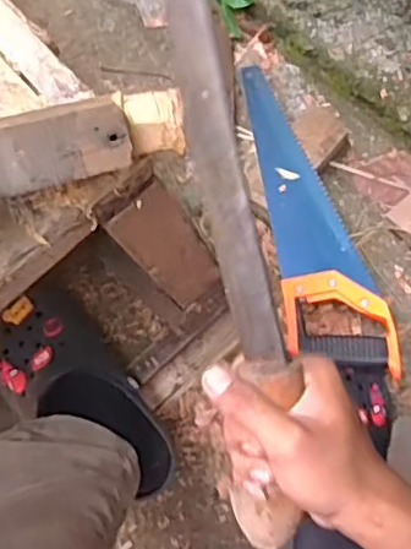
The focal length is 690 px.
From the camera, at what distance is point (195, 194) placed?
90.1cm

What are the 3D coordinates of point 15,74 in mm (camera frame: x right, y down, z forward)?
(-126, -135, 477)

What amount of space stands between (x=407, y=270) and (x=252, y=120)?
27.4 cm

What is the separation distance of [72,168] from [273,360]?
0.156 meters

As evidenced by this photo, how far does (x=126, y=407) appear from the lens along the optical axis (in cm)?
70.1

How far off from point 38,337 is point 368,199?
1.424 ft

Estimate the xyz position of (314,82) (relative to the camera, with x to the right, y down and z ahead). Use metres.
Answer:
(0.150, -0.262, 0.922)

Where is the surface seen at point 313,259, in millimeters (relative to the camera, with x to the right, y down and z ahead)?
(130, -19, 817)

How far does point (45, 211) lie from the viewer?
0.447 metres

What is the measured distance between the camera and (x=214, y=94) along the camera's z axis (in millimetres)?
362

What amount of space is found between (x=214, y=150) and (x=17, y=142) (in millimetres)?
104

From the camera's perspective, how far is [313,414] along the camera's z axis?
388 mm

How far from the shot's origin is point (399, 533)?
37.9cm

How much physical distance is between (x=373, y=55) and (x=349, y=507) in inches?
25.11

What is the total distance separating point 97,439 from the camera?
59.9cm

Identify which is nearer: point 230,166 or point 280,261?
point 230,166

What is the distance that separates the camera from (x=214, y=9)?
3.087 ft

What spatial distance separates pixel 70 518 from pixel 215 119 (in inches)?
11.35

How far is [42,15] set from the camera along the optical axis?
1.000m
